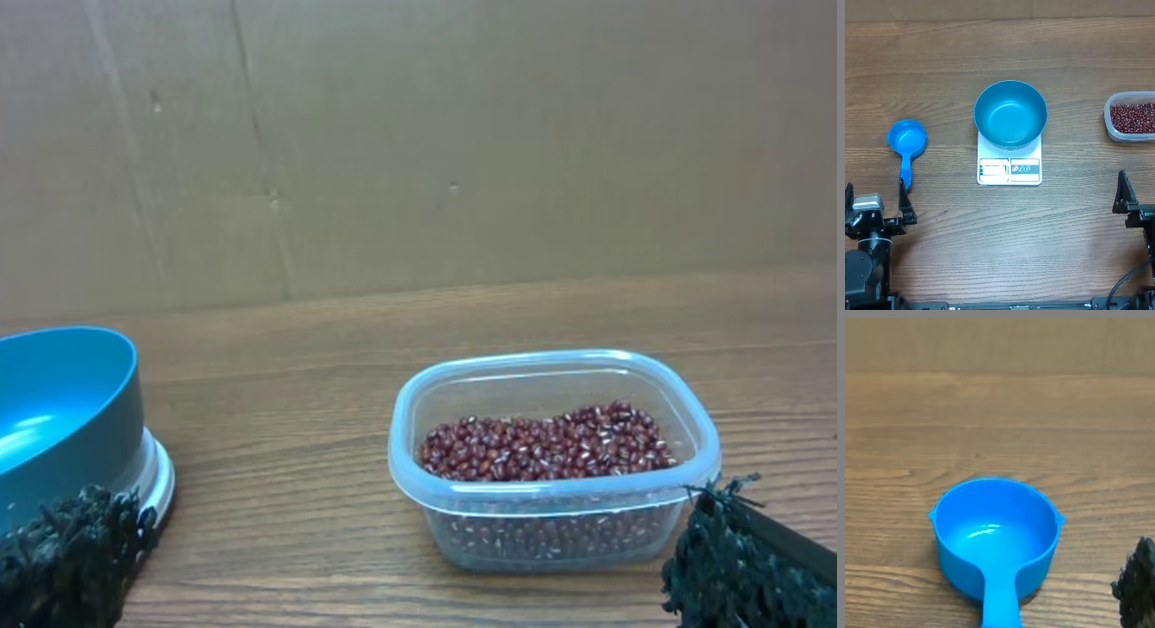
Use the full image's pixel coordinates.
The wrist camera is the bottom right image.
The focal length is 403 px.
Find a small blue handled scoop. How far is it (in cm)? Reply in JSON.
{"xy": [996, 538], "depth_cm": 31.3}
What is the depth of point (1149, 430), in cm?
45.7
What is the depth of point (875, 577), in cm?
29.1
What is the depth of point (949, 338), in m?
0.593
